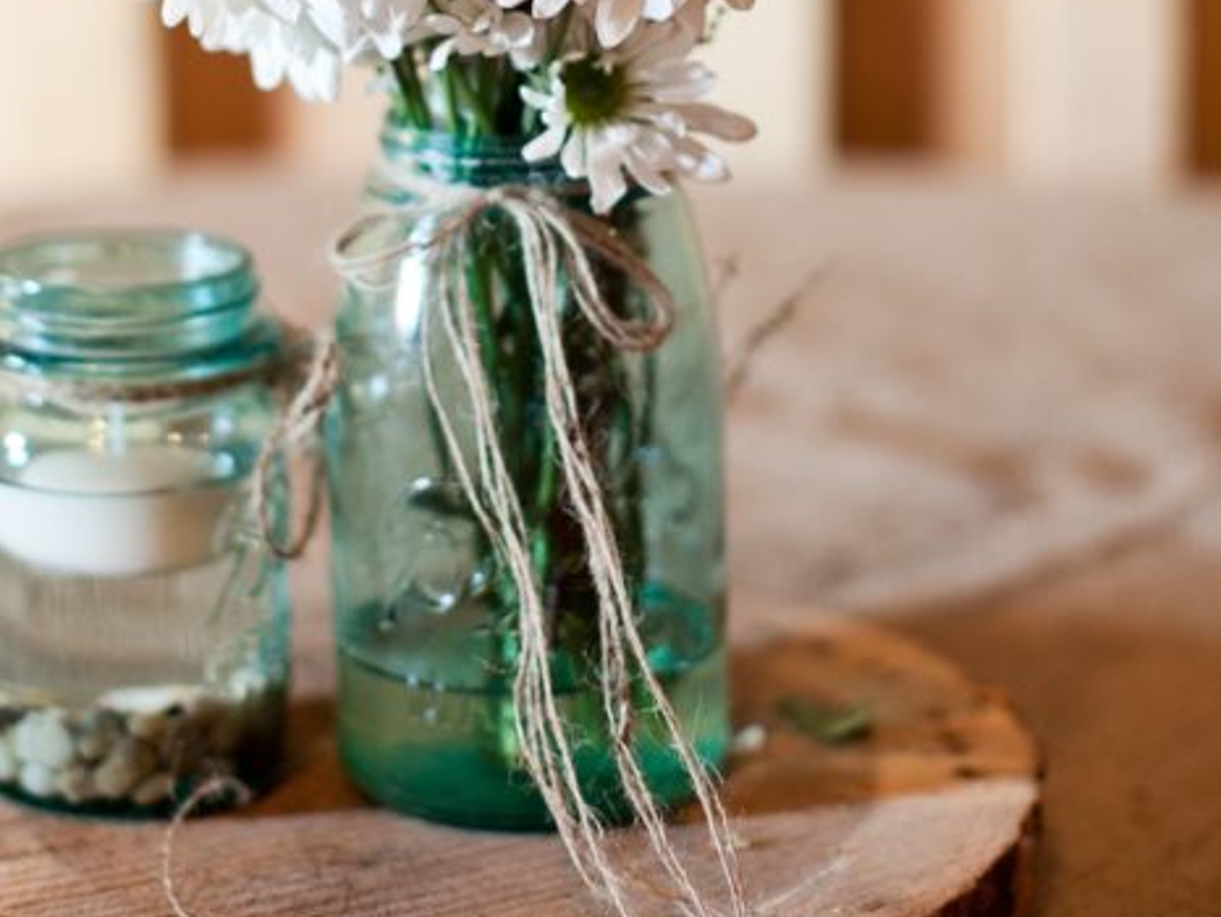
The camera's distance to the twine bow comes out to 0.926 m.
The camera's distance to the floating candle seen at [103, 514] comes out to 0.949 m.
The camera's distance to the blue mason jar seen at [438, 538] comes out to 0.946 m.
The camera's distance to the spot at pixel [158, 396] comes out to 0.950 m.
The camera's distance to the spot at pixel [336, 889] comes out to 0.920 m.
